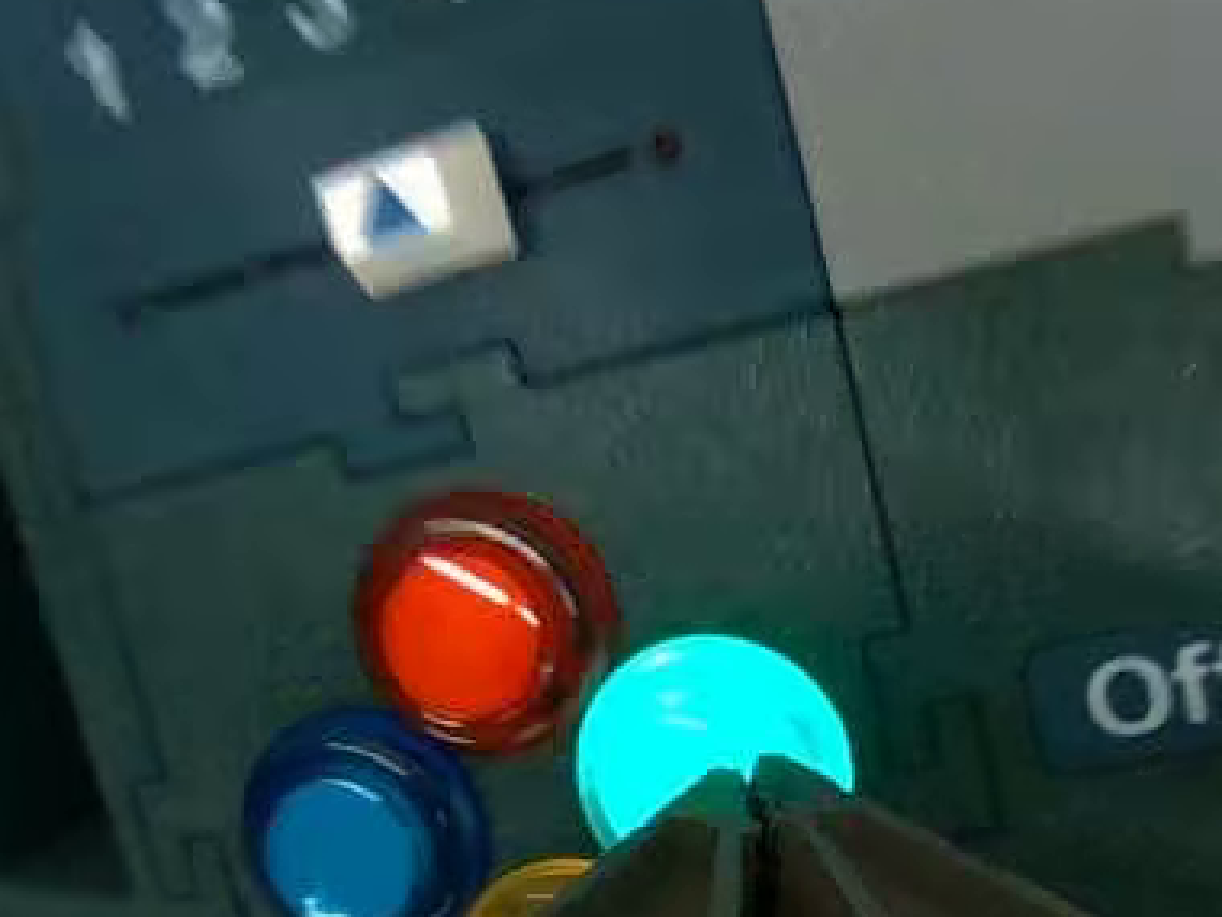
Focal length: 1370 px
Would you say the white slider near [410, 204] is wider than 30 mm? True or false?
false
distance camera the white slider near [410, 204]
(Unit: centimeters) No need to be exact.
14 cm
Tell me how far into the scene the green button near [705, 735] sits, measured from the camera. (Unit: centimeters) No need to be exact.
16 cm
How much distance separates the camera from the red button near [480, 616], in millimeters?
158 mm
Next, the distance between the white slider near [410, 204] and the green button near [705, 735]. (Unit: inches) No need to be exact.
3 in
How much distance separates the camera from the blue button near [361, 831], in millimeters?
166 mm
